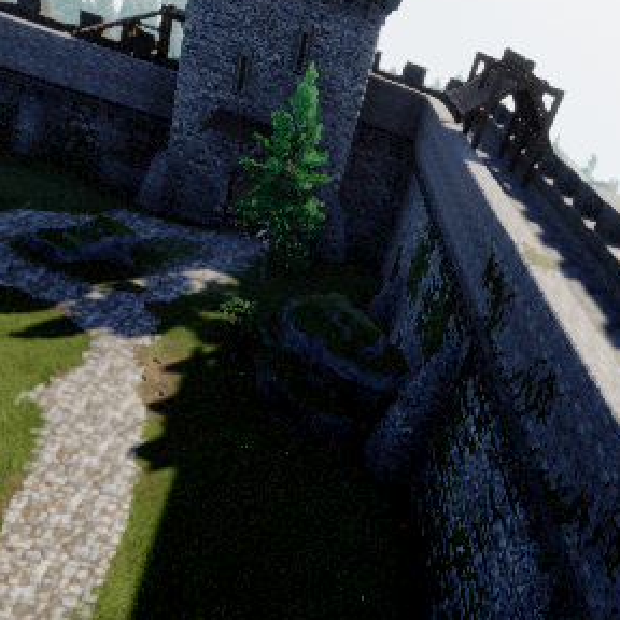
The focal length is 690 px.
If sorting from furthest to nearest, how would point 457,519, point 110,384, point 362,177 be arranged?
1. point 362,177
2. point 110,384
3. point 457,519

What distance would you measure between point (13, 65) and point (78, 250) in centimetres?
1711

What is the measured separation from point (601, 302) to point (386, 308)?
61.2 feet

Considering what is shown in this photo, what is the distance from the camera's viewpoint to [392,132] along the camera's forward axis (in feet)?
147

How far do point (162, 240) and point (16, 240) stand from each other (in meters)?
7.76

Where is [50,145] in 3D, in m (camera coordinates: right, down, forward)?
(-15.34, -9.40, 47.69)

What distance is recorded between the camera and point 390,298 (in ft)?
126

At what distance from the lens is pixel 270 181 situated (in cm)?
3613

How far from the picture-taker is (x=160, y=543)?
19.9 meters

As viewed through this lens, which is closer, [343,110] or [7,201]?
[7,201]

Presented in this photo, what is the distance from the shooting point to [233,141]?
43.3 metres

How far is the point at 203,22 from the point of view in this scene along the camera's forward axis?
41076 mm

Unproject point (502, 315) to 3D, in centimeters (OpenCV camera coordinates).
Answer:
(532, 17, 1871)

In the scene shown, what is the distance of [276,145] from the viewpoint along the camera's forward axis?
34.5 meters

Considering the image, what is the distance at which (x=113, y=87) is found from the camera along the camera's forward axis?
1800 inches

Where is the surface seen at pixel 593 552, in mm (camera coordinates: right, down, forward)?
(4766, 4031, 10564)

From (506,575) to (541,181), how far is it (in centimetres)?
2069

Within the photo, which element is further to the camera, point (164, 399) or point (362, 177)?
point (362, 177)

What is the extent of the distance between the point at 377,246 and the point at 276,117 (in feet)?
51.1

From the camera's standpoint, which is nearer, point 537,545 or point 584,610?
point 584,610

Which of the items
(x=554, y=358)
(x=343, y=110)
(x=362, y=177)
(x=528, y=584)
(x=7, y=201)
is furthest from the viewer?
(x=362, y=177)

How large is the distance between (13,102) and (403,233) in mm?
24285

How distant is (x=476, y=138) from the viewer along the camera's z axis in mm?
31783
